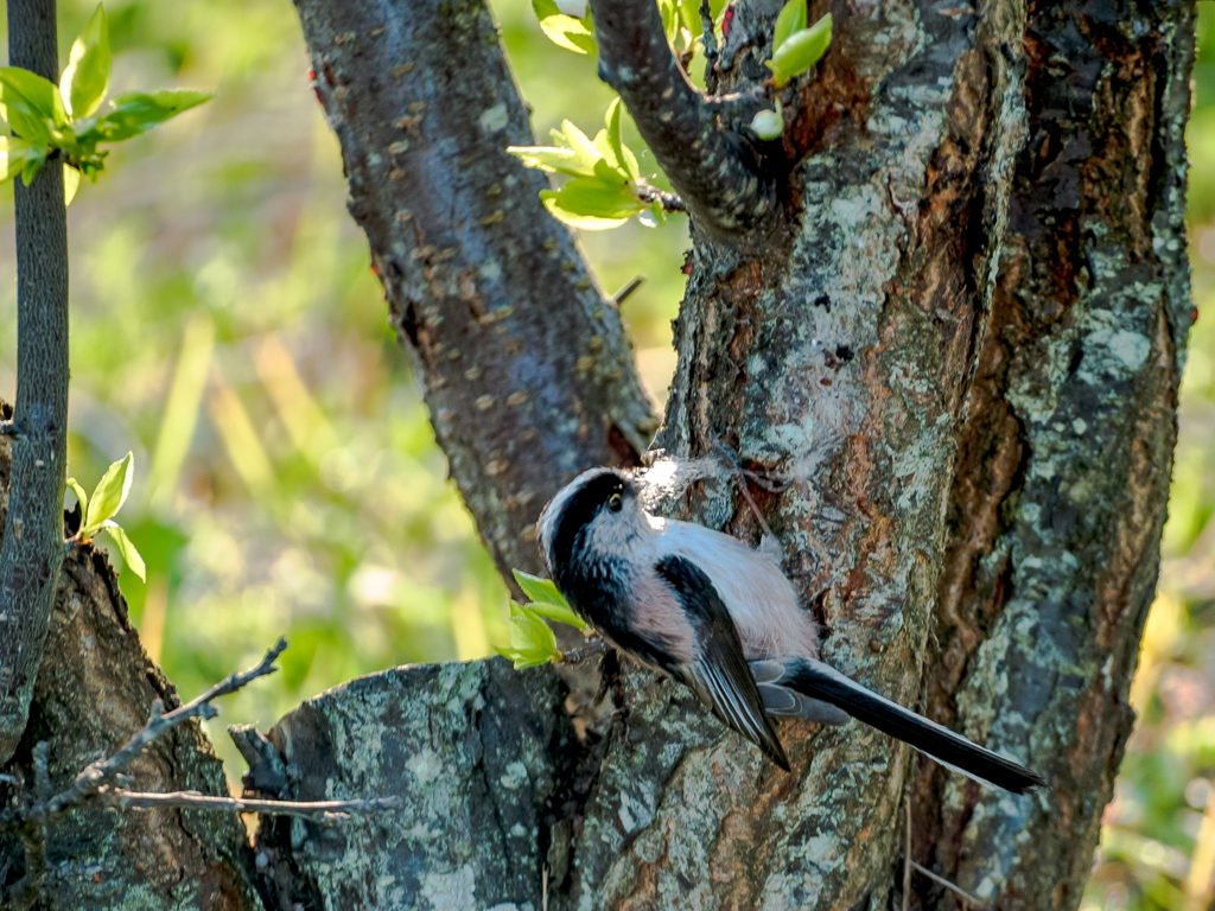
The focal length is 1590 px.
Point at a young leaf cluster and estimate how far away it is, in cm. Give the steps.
Position in the image: (592, 174)
Endpoints: (510, 146), (660, 221)
Size in the image = sqrt((660 - 510)**2 + (221 - 146)**2) = 168 px
Actual size ~ 3.9 cm
Depth = focal length * actual size / size in the image = 1590 * 3.9 / 168 = 36.9 cm
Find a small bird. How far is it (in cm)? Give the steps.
Position in the image: (721, 624)
Endpoints: (544, 515), (1021, 792)
Size in the image = sqrt((1021 - 544)**2 + (792 - 515)**2) = 552 px
Actual size ~ 13.8 cm
Depth = focal length * actual size / size in the image = 1590 * 13.8 / 552 = 39.8 cm
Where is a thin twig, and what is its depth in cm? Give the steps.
Position in the image: (243, 804)
Endpoints: (90, 802), (399, 804)
Size in the image = sqrt((399 - 90)**2 + (804 - 802)**2) = 309 px
Actual size ~ 6.6 cm
Depth = focal length * actual size / size in the image = 1590 * 6.6 / 309 = 34.0 cm
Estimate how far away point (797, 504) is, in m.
0.383
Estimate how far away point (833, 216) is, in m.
0.368
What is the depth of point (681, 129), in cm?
34.1
